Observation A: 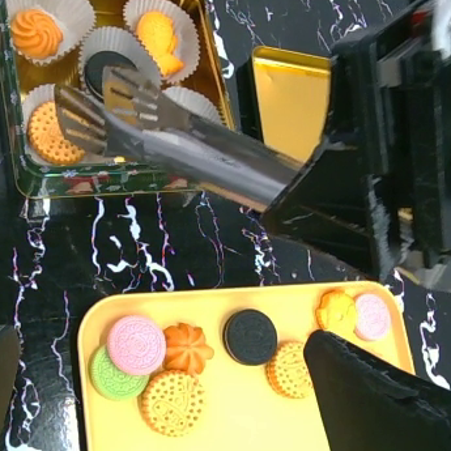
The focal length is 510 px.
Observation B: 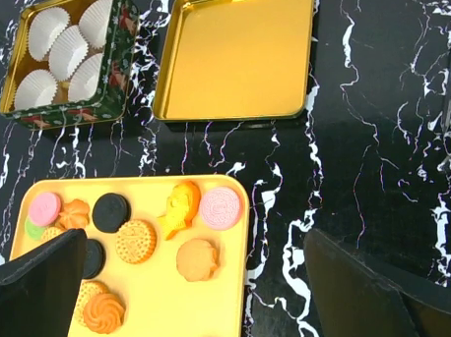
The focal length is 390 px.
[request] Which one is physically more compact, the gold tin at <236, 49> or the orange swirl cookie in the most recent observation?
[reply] orange swirl cookie
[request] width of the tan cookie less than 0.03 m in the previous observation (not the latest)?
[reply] No
